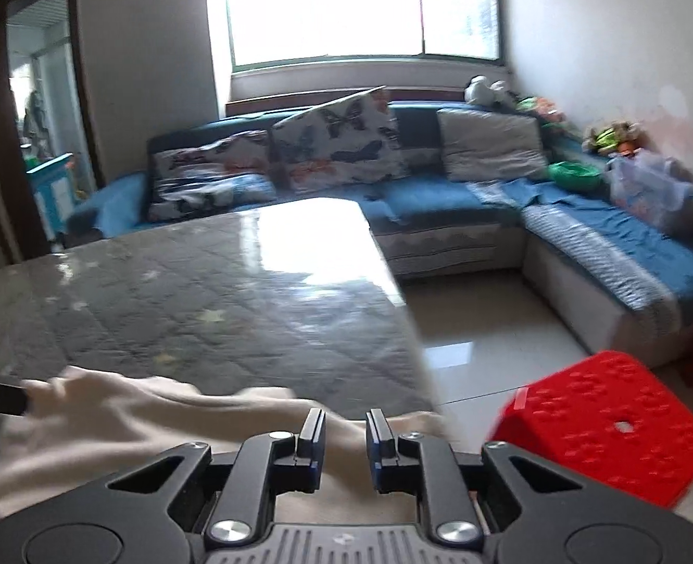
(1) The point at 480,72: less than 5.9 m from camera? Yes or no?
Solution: yes
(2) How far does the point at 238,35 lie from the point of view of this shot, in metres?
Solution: 2.236 m
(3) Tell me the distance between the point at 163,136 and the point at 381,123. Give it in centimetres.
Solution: 112.8 cm
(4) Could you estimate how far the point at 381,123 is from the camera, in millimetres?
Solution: 1806 mm
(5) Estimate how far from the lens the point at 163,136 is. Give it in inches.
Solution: 70.5 in
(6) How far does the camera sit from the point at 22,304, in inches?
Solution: 15.6 in
